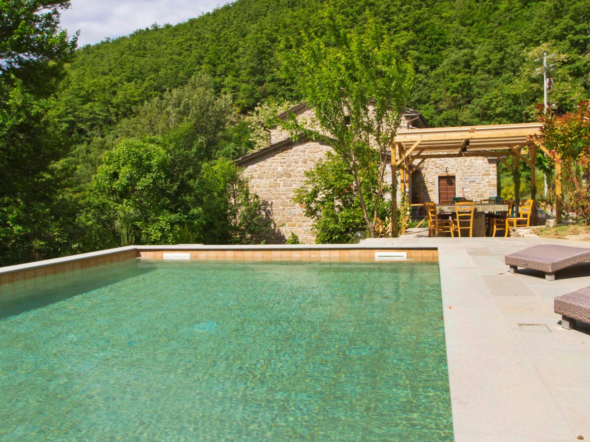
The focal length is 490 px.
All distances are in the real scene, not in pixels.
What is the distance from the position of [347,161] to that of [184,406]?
8707 mm

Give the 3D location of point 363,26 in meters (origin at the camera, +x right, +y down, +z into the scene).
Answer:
(1.78, -5.08, 12.37)

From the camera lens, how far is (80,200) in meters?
12.2

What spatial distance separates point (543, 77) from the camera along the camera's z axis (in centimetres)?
2600

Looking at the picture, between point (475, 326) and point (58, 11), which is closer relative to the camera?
point (475, 326)

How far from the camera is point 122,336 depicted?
4.70 m

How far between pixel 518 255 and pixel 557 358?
2.91 meters

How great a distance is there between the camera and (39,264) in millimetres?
7563

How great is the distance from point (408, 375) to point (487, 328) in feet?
2.27

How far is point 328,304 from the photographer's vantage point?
5.62 m

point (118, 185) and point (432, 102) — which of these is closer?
point (118, 185)

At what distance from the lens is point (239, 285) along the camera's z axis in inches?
269

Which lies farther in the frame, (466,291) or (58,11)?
(58,11)

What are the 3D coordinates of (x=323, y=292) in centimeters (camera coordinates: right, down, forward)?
(37, 91, 624)

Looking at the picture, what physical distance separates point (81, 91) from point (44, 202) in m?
33.6

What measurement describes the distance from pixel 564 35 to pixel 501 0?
755 cm

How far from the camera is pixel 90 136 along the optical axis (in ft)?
132

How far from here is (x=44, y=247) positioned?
10355 millimetres

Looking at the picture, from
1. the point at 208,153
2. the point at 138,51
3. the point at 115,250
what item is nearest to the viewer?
the point at 115,250

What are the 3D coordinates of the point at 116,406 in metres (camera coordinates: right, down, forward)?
(-1.12, 1.17, 3.16)

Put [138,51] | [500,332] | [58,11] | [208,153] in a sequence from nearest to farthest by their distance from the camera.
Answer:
[500,332]
[58,11]
[208,153]
[138,51]

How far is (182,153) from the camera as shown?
44.8 feet

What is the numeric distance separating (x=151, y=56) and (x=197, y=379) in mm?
44090
